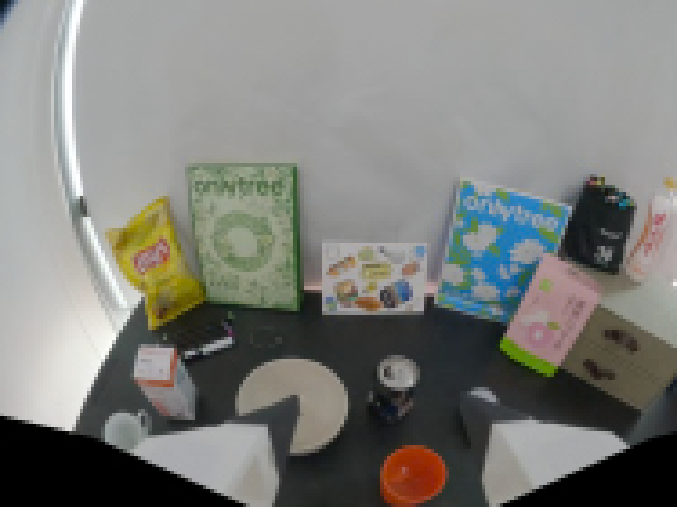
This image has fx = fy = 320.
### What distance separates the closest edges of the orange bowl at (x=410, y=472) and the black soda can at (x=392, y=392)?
approximately 2.8 inches

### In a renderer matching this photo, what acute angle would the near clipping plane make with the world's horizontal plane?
approximately 57 deg

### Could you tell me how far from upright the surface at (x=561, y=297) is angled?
approximately 16 deg

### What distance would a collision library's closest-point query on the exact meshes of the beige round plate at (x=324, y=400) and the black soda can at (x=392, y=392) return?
approximately 1.4 inches

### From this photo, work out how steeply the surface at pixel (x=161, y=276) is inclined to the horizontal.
approximately 58 deg

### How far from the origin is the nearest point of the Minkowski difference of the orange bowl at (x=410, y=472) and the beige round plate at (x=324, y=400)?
approximately 3.3 inches

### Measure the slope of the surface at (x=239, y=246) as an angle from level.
approximately 84 deg

